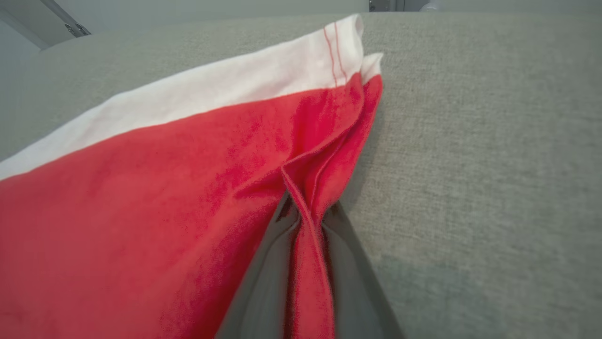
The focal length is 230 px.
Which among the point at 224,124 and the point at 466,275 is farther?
the point at 224,124

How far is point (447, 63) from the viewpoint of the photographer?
11.9 cm

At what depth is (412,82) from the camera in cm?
11.6

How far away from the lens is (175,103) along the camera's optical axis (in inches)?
5.05

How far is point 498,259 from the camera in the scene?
2.83 inches

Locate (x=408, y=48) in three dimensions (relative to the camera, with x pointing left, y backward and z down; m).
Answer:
(-0.061, -0.131, -0.068)

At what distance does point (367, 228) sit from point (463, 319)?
38 mm

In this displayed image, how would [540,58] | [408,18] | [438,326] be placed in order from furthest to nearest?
[408,18], [540,58], [438,326]

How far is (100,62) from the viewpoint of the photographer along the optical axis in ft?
0.715

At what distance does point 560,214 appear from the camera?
2.88 inches

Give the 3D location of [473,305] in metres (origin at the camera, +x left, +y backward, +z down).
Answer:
(-0.052, -0.068, 0.041)

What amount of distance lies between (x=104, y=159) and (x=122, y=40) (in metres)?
0.195

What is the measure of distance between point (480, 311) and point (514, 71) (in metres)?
0.108

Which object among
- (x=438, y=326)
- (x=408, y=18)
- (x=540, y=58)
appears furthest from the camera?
(x=408, y=18)

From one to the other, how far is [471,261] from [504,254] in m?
0.010

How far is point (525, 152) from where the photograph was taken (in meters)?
0.086

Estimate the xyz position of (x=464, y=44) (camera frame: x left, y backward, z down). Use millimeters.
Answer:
(-89, -125, -68)

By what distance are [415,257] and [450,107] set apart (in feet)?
0.225

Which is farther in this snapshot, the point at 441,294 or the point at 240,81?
the point at 240,81

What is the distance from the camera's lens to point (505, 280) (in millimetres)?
69

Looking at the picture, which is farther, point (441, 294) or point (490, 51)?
point (490, 51)

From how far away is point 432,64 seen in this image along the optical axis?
120mm

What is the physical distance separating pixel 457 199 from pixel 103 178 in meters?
0.158
